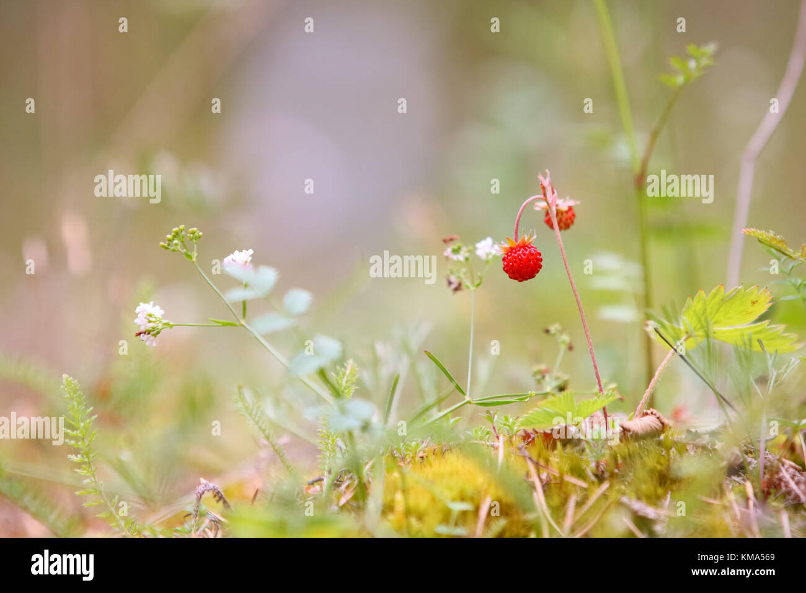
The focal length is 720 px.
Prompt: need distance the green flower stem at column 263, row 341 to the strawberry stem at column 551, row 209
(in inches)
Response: Close to 3 inches.

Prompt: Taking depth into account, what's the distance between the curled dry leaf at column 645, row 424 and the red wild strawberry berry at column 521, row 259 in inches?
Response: Just about 2 inches.

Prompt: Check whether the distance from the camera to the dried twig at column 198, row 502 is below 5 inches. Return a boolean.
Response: false

